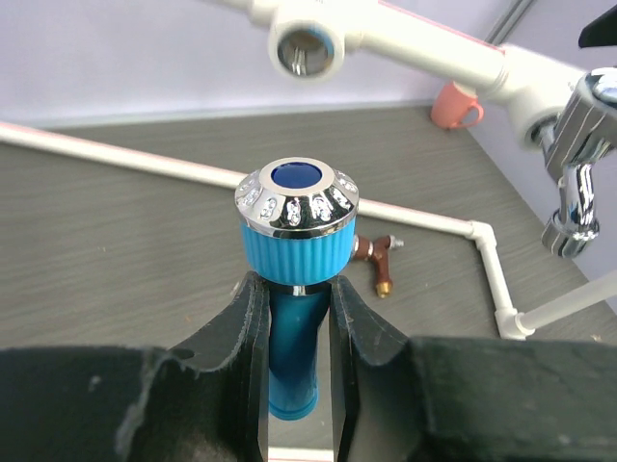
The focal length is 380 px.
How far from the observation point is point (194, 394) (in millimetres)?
49

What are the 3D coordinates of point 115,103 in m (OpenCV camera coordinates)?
(-0.319, -0.213, 0.615)

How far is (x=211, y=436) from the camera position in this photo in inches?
2.37

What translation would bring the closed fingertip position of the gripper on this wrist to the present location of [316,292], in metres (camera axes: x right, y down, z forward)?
(0.006, 0.001, -0.025)

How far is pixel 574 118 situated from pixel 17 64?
642mm

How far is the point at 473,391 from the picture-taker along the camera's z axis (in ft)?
0.105

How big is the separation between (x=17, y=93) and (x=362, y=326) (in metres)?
0.664

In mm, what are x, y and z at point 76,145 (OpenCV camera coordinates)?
(-334, -125, 537)

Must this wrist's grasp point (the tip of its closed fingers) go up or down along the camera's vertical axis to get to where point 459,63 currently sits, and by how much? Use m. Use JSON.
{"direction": "up", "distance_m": 0.119}

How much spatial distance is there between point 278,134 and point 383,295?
13.97 inches

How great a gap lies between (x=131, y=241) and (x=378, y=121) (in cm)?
56.4

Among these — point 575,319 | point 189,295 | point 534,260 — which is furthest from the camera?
point 534,260

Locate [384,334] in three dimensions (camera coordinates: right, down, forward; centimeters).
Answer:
(1.6, 2.2, 8.4)

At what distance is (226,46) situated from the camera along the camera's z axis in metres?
0.614

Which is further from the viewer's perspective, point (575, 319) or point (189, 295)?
point (575, 319)

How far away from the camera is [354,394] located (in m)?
0.070

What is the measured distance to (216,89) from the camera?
0.679m

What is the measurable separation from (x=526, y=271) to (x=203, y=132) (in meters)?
0.644

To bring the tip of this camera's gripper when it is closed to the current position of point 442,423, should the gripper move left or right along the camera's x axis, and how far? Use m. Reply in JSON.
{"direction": "right", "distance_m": 0.016}

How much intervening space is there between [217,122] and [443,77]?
52.3 centimetres

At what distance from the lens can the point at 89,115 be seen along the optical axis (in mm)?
607

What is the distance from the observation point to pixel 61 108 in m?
0.583

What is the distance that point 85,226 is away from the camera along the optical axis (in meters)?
0.498

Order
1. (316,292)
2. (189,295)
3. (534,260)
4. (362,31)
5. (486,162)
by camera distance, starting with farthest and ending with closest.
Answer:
(486,162)
(534,260)
(189,295)
(362,31)
(316,292)

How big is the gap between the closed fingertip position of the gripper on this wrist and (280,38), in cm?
12.1

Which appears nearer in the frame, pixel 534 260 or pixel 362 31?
pixel 362 31

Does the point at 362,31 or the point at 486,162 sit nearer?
the point at 362,31
